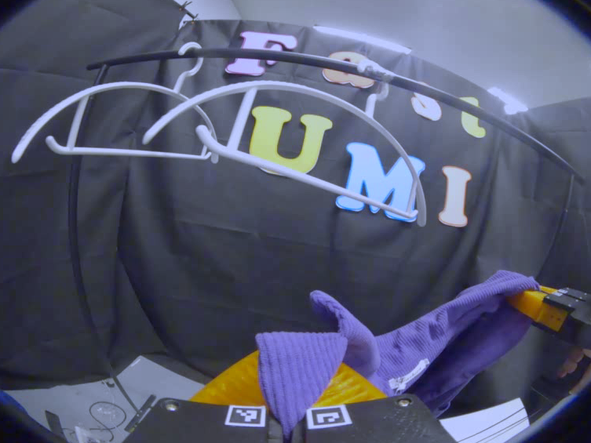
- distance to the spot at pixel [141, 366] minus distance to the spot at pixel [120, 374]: 14 centimeters
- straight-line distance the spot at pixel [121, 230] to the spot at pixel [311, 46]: 138 centimeters
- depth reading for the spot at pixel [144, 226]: 91 centimeters
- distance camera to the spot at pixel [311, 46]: 100 centimeters
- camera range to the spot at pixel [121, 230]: 90 centimeters
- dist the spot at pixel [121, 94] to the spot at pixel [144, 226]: 68 centimeters
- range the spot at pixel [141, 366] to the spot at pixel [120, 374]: 16 centimeters
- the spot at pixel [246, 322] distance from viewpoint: 100 centimeters
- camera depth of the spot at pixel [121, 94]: 75 centimeters
